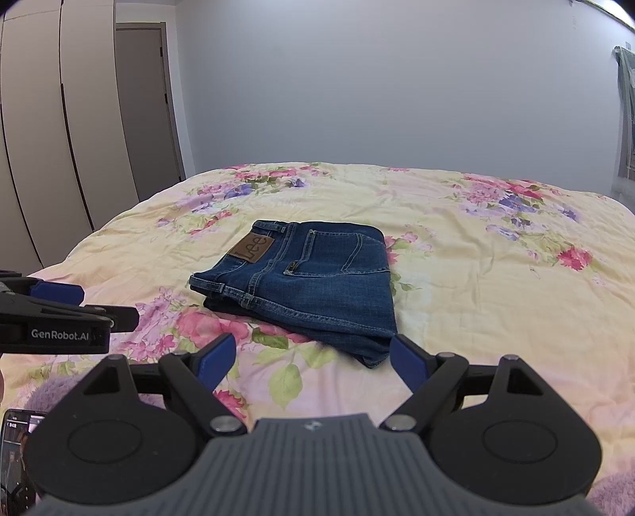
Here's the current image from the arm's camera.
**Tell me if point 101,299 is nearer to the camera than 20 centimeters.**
No

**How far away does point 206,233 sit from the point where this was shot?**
60.0 centimeters

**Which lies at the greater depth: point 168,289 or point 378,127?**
Point 378,127

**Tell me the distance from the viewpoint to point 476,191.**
73.3 centimeters

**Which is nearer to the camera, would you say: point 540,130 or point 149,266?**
Point 149,266

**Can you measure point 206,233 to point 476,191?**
71.2 centimeters

